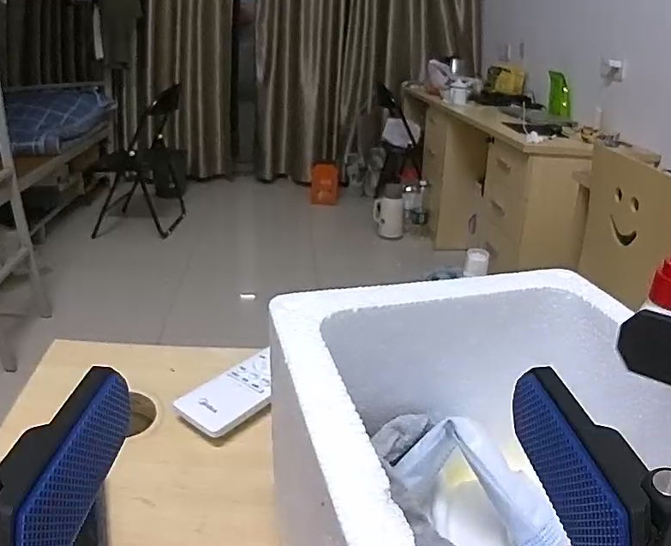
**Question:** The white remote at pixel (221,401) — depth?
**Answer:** Roughly 37.9 cm.

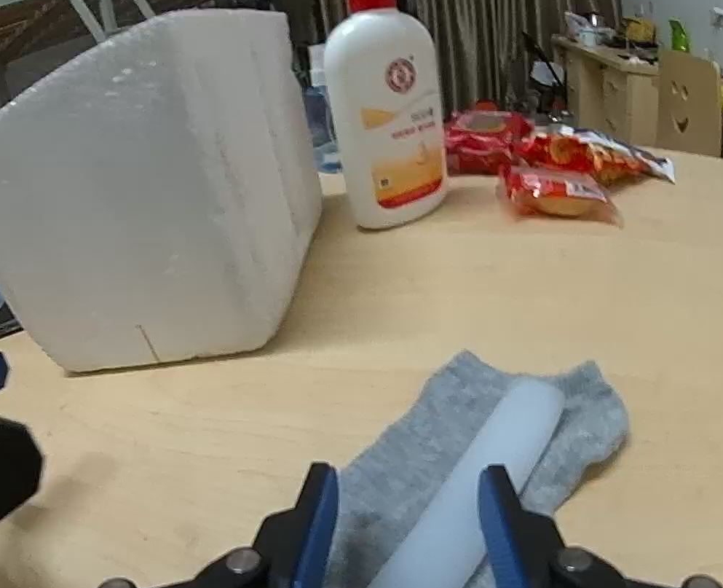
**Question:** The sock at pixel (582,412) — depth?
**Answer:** Roughly 13.5 cm.

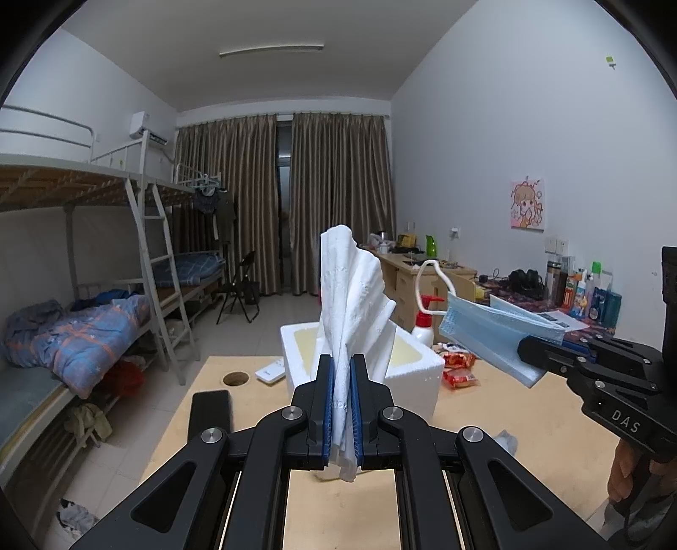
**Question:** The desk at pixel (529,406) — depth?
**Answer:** Roughly 37.1 cm.

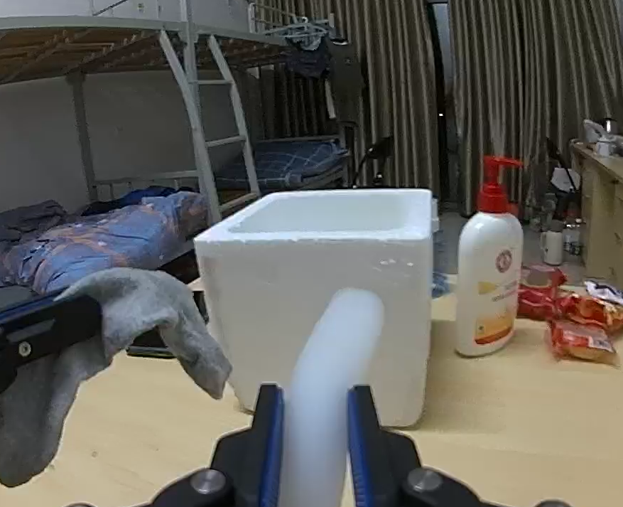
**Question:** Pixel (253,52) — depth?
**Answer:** Roughly 286.7 cm.

